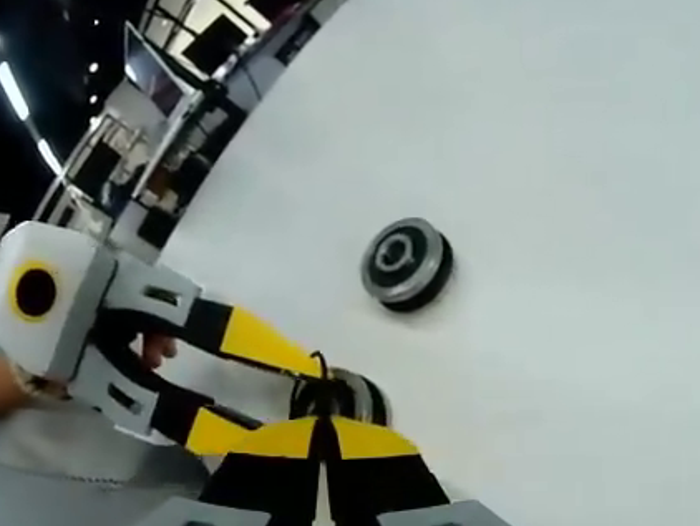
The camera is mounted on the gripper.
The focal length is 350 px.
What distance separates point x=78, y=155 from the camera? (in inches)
140.0 in
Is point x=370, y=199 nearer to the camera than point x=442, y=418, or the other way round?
point x=442, y=418
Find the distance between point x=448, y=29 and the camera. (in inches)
11.4 in
